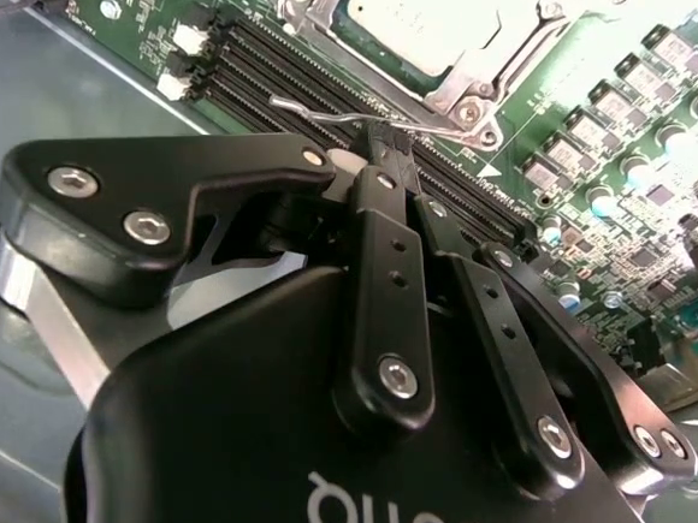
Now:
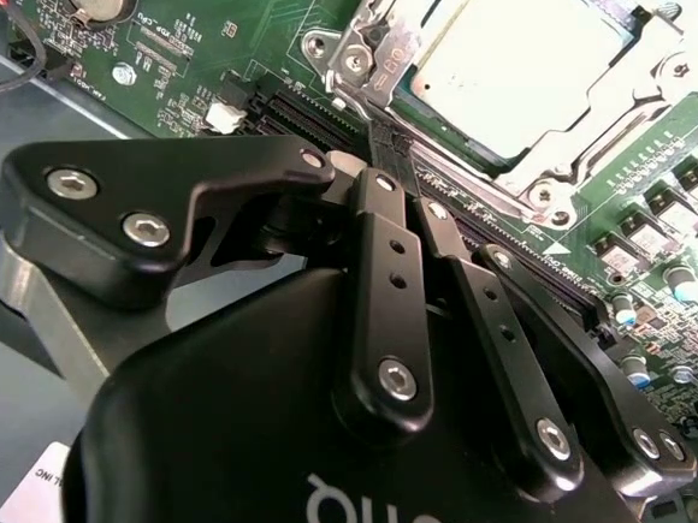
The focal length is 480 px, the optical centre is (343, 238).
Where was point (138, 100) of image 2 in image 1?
[123, 33]
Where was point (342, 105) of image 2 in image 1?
[292, 31]
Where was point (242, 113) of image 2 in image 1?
[204, 35]
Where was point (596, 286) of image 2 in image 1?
[527, 209]
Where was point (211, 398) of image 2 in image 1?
on the gripper
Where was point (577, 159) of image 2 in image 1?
[496, 77]
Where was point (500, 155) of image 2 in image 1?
[427, 74]
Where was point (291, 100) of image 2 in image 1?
[250, 27]
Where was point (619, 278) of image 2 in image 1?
[546, 200]
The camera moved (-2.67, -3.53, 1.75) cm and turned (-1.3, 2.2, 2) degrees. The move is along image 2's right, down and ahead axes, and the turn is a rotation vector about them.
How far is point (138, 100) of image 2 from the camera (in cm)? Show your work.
In image 1: (123, 33)
Lens distortion: small
Corrected for the turn = (123, 33) rotated by (1.3, -2.2, -2) degrees = (90, 24)
Parallax in y = 24 - 100 = -76 px
Pixels from centre = 24 - 238 = -214 px
Depth = (focal length · move down - pixels from centre · move ahead) / parallax = (480 · (-3.53) - (-214) · 1.75) / (-76) = (-1694.4 - (-374.5)) / (-76) = -1319.9 / (-76) = 17.4 cm
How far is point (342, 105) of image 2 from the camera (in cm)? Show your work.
In image 1: (292, 31)
Lens distortion: small
Corrected for the turn = (292, 31) rotated by (1.3, -2.2, -2) degrees = (265, 19)
Parallax in y = 19 - 105 = -86 px
Pixels from centre = 19 - 238 = -219 px
Depth = (focal length · move down - pixels from centre · move ahead) / parallax = (480 · (-3.53) - (-219) · 1.75) / (-86) = (-1694.4 - (-383.25)) / (-86) = -1311.15 / (-86) = 15.2 cm
